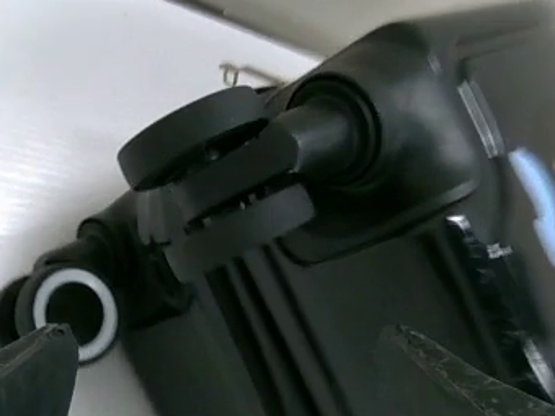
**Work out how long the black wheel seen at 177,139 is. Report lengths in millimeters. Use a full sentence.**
The longest side of the black wheel seen at 177,139 is approximately 51 millimeters.

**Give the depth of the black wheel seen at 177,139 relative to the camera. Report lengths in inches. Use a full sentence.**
The camera is separated from the black wheel seen at 177,139 by 7.8 inches.

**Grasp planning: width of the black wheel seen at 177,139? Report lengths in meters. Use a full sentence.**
The physical width of the black wheel seen at 177,139 comes out to 0.015 meters.

